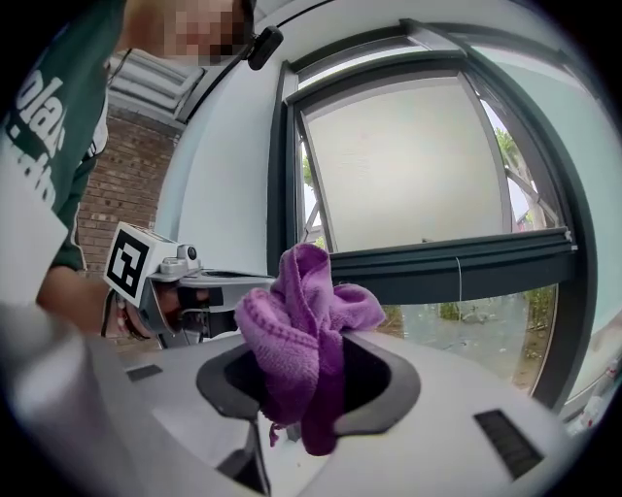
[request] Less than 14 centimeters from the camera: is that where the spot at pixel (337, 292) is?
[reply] Yes.
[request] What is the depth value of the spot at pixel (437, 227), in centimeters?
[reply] Maybe 39.0 centimeters.
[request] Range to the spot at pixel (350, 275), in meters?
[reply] The spot at pixel (350, 275) sits about 0.326 meters away.
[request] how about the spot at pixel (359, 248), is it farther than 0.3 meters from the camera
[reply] Yes.
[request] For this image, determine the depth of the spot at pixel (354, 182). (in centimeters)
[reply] Estimated at 52.7 centimeters.
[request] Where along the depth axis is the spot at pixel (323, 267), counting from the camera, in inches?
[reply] About 4.2 inches.
